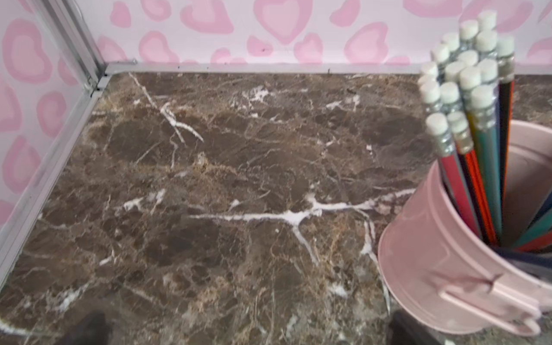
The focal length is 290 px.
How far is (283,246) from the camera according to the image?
262mm

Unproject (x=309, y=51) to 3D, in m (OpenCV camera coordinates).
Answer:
(0.044, -0.160, 0.408)

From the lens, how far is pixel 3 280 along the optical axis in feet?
0.773

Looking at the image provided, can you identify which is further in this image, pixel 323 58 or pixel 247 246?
pixel 323 58

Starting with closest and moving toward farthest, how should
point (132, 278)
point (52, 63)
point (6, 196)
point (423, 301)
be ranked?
point (423, 301)
point (132, 278)
point (6, 196)
point (52, 63)

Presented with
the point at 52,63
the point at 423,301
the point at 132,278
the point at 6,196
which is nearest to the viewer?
the point at 423,301

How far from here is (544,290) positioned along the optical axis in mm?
141

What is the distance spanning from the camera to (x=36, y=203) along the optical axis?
27.5 centimetres

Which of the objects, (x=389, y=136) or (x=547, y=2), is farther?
(x=547, y=2)

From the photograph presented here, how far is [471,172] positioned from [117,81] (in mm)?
404

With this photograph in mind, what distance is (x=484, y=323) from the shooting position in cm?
20.3

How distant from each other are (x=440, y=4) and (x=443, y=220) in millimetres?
309

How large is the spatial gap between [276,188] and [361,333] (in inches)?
5.27

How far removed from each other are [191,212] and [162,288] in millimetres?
68

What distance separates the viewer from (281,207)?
0.927ft

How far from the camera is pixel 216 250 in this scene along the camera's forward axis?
0.846 ft

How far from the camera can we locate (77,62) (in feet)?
1.267

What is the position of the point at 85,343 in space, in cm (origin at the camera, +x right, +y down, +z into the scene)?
(-5.2, 4.3, 7.5)

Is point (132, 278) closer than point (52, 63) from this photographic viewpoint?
Yes

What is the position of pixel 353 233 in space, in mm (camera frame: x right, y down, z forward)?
(67, 51, 271)

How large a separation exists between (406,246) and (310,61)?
0.942ft

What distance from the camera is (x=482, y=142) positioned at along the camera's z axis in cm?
13.9
